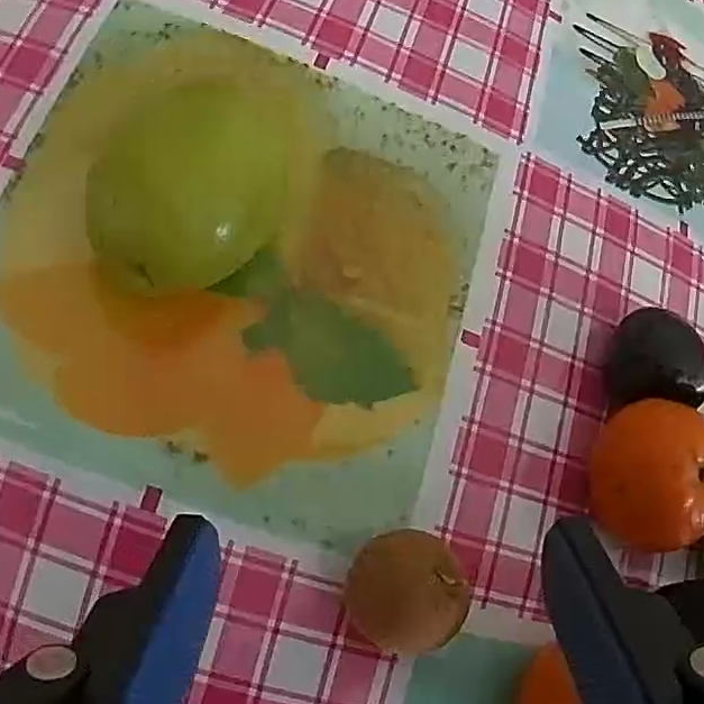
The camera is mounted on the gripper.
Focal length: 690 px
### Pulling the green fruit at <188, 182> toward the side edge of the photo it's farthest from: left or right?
right

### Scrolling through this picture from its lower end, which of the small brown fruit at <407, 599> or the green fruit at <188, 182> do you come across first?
the small brown fruit

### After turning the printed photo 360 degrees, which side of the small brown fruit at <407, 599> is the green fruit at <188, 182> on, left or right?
left

